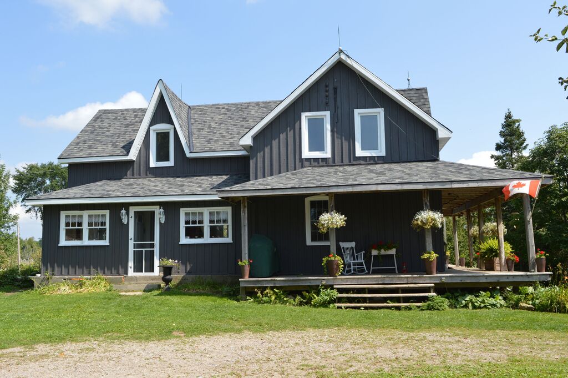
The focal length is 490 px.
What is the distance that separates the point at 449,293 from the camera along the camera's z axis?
12.6 metres

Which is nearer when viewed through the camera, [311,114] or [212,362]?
[212,362]

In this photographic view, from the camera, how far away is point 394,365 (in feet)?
22.1

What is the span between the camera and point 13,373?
6.69 meters

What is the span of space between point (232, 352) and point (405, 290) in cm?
660

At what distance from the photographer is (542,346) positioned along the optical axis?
7789 millimetres

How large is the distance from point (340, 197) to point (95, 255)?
8.47 metres

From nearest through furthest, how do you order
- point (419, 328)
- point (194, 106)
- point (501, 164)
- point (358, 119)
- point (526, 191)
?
point (419, 328), point (526, 191), point (358, 119), point (194, 106), point (501, 164)

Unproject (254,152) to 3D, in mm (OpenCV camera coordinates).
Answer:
(-957, -1180, 15789)

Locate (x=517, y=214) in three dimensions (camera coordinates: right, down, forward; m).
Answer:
(11.25, 1.23, 23.62)

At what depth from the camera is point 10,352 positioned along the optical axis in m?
7.96

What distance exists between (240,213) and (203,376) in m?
9.95

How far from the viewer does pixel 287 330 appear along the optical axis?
9.45 metres

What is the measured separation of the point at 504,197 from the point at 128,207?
11.8 metres

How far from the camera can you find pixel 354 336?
347 inches

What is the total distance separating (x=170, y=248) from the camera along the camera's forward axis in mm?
16250

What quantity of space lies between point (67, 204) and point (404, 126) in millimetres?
11553

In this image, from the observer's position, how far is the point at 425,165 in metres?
14.5

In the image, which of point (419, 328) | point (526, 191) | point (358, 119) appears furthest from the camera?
point (358, 119)

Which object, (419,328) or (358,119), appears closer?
(419,328)

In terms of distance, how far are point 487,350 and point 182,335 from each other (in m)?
5.25

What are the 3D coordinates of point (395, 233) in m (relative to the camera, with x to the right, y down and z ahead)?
(3.32, 1.34, 14.62)

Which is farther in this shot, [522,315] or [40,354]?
[522,315]
